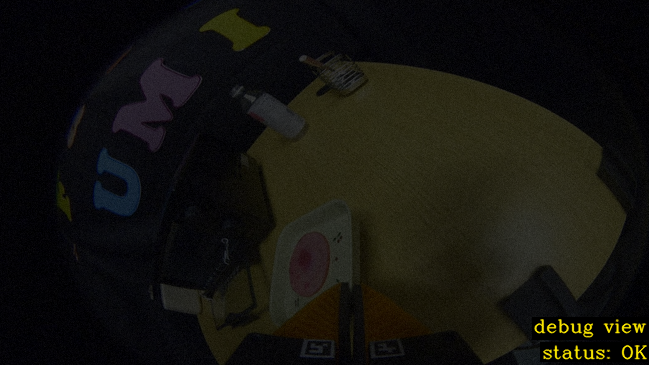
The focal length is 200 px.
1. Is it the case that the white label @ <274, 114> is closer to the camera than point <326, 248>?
no
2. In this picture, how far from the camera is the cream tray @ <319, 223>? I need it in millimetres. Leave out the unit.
224
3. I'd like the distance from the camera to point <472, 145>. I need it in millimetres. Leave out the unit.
178
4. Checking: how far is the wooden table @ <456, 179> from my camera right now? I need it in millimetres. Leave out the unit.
177
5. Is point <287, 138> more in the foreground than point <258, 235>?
no
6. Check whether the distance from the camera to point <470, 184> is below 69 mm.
no
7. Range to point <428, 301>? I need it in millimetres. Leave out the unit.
136
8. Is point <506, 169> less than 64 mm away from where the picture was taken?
no
